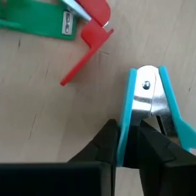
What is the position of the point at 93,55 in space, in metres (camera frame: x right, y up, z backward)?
(-0.002, 0.024, -0.099)

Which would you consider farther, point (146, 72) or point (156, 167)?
point (146, 72)

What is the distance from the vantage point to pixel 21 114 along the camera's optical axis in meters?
0.101

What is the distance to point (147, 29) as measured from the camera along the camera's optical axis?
0.101m

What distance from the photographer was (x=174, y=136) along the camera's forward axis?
0.096 meters

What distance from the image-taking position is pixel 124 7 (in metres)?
0.096

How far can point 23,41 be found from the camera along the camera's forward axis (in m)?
0.093

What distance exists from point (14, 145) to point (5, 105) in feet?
0.079

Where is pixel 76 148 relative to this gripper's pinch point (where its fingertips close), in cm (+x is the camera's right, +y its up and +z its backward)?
(-3.1, -1.2, -0.1)

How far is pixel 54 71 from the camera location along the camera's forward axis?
9.9 centimetres

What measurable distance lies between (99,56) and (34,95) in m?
0.042

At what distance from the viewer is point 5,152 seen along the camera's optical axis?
0.104 m

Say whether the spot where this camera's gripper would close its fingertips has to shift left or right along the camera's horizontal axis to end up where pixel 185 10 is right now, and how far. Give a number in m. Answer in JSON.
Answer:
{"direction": "right", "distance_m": 0.034}

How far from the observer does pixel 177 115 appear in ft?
0.303

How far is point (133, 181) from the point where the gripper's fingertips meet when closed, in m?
0.042

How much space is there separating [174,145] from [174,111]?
28 millimetres

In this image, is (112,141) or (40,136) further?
(40,136)

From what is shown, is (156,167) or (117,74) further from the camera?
(117,74)

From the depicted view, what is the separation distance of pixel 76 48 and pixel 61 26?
0.043 feet

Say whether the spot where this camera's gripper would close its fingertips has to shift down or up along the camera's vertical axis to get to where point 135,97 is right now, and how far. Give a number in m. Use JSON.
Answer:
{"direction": "up", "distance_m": 0.019}

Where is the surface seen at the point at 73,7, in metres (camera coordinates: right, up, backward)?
(-0.011, 0.043, -0.084)

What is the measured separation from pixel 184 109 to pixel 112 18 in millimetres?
75

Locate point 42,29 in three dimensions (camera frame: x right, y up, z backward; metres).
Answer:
(-0.027, 0.034, -0.090)

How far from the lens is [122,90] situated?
0.107 m

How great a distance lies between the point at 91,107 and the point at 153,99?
3.6 centimetres
